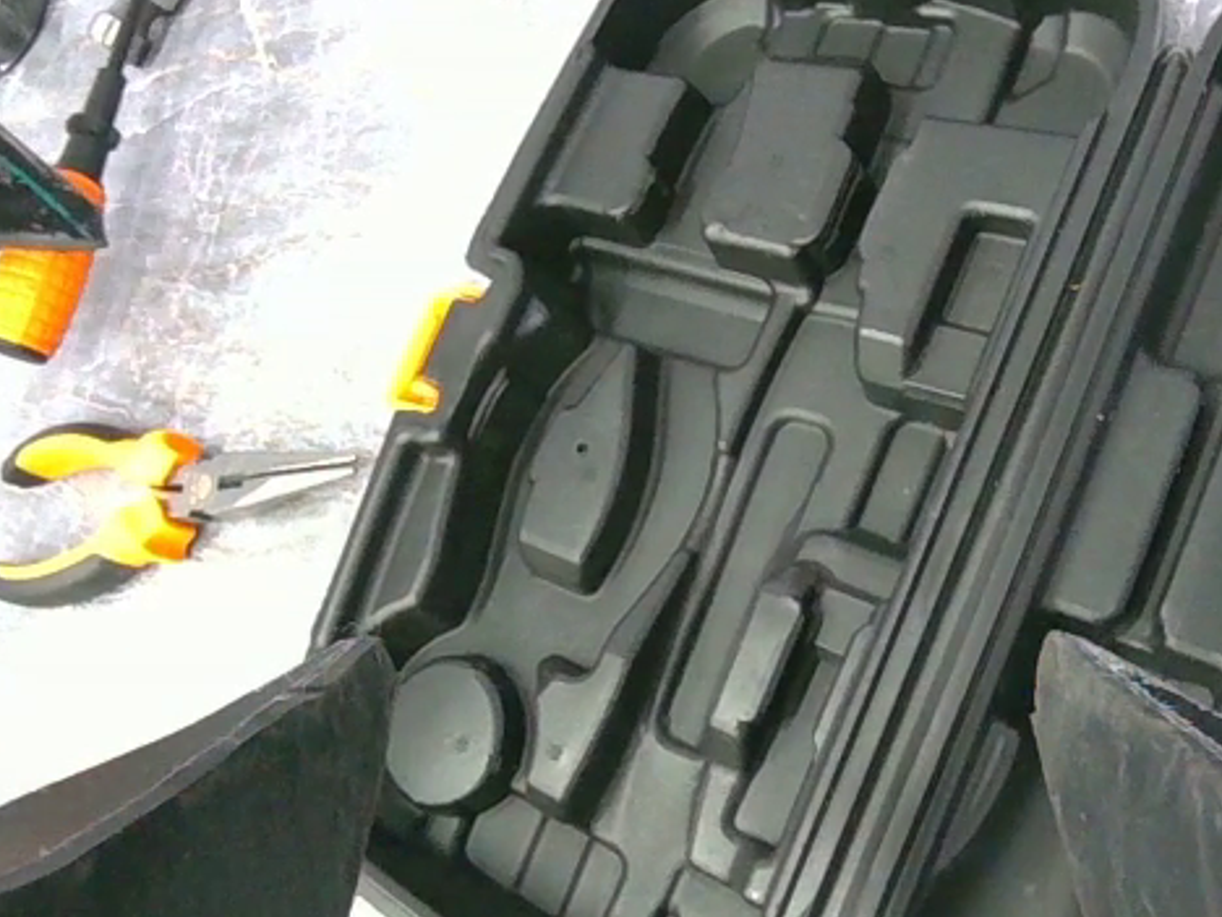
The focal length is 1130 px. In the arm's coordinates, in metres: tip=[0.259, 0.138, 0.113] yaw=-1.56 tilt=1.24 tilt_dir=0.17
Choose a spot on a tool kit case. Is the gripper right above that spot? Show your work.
Tool kit case: pixel (1030, 330)
Where the gripper would land: (874, 731)
Error right in the picture ≈ 0.036 m
Error up in the picture ≈ 0.075 m
Picture right, in the arm's axes = (cos(yaw), sin(yaw)) = (cos(-1.56), sin(-1.56)) = (0.011, -1.000)
Picture up, in the arm's axes = (-sin(yaw), cos(yaw)) = (1.000, 0.011)
Move = error right · picture right + error up · picture up = 0.036 · (0.011, -1.000) + 0.075 · (1.000, 0.011) = (0.075, -0.035) m
New position = tip + move = (0.259, 0.138) + (0.075, -0.035) = (0.334, 0.103) m
Distance to move = √(0.075² + (-0.035)²) = 0.083 m
Lined up (within 0.02 m)? 0.083 ≥ 0.02, so no
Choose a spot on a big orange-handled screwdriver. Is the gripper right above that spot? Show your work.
Big orange-handled screwdriver: pixel (37, 280)
Where the gripper would land: (874, 731)
Error right in the picture ≈ -0.286 m
Error up in the picture ≈ 0.168 m
Picture right, in the arm's axes = (cos(yaw), sin(yaw)) = (cos(-1.56), sin(-1.56)) = (0.011, -1.000)
Picture up, in the arm's axes = (-sin(yaw), cos(yaw)) = (1.000, 0.011)
Move = error right · picture right + error up · picture up = -0.286 · (0.011, -1.000) + 0.168 · (1.000, 0.011) = (0.165, 0.288) m
New position = tip + move = (0.259, 0.138) + (0.165, 0.288) = (0.424, 0.426) m
Distance to move = √(0.165² + 0.288²) = 0.332 m
Lined up (within 0.02 m)? 0.332 ≥ 0.02, so no
